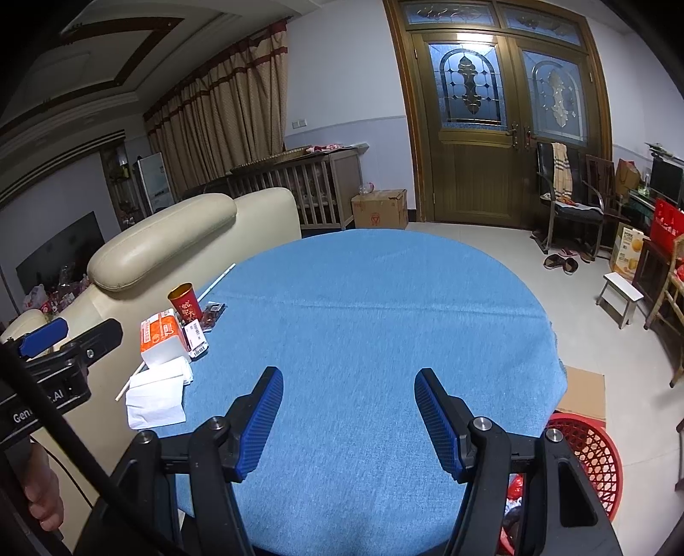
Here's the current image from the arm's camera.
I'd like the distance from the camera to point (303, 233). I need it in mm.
Around 2403 mm.
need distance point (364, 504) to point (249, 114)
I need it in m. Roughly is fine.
Looks like 3.37 m.
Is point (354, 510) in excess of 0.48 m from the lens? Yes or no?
No.
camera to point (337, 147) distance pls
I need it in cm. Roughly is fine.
About 204 cm from the camera.
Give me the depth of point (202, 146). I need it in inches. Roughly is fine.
I'd estimate 105 in.
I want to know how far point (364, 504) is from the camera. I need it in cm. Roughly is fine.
The camera is 21 cm from point (364, 504).
